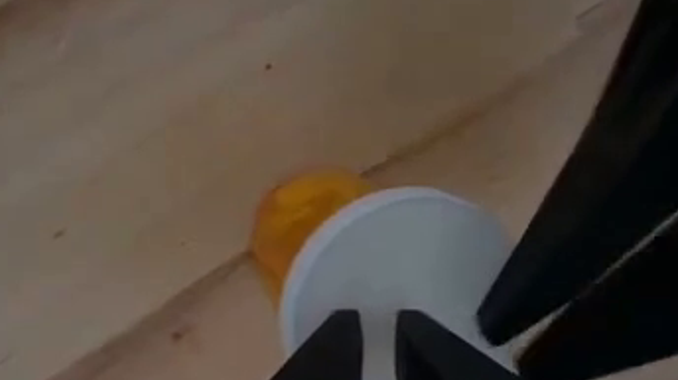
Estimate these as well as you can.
> What's the distance between point 107,60 and point 570,201 in cm? Just the number.
11.0
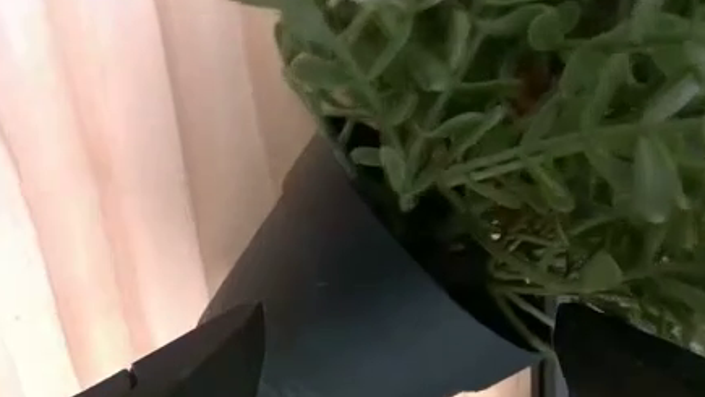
> What's the distance between point 258,41 and point 235,18 in cm? Just the number.
1.0
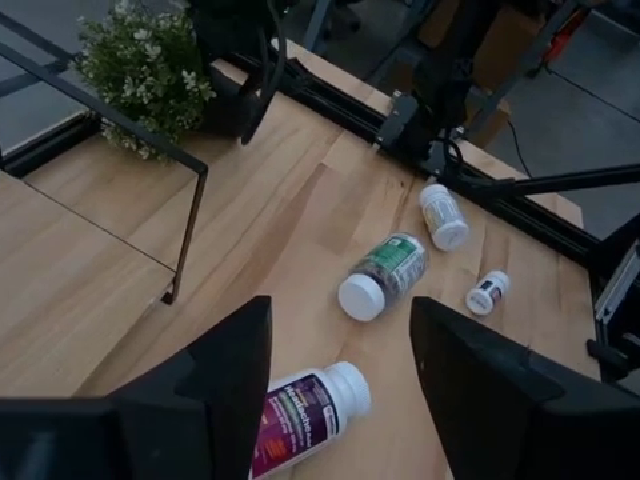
> What's the distance between point 344,359 and point 635,240 in cm? Just the number.
53.3
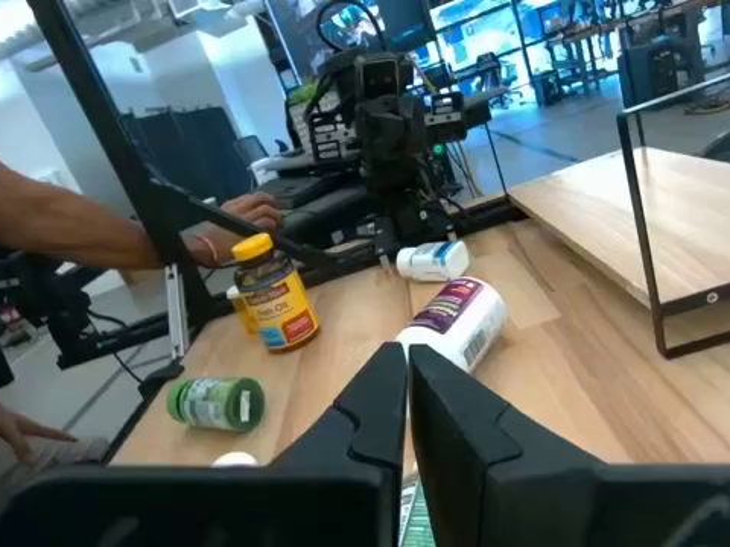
> What's the distance between point 72,474 and point 412,403 in cm? Just the number.
6.6
